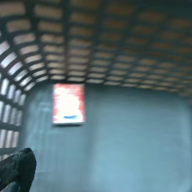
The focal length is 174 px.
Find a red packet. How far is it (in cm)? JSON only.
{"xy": [68, 103], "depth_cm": 31.1}
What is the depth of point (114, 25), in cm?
19.6
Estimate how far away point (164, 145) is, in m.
0.368
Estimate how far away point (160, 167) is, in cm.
35.2
